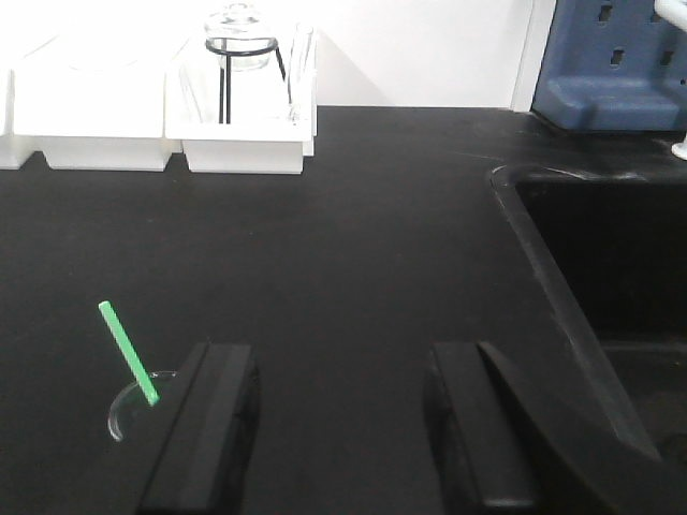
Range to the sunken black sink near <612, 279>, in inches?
It's roughly 27.6 inches from the lens.
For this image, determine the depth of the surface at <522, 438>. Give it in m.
Close to 0.085 meters.
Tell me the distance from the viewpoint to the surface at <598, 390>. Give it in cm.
The depth is 37.7 centimeters.
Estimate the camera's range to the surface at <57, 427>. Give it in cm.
I'd estimate 34.3 centimeters.
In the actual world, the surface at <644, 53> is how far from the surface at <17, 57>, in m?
0.783 meters
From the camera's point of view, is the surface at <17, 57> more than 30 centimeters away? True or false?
true
